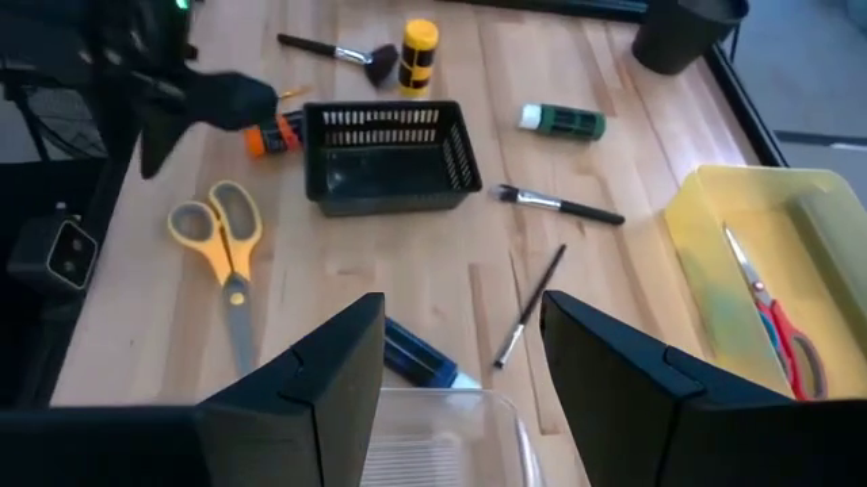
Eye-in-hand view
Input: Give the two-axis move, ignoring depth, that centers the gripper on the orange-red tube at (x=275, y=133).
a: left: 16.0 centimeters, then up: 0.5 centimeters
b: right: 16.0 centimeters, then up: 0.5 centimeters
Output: a: left: 16.0 centimeters, then up: 0.5 centimeters
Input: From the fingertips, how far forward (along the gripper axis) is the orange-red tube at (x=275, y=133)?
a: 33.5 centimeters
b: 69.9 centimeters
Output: a: 33.5 centimeters
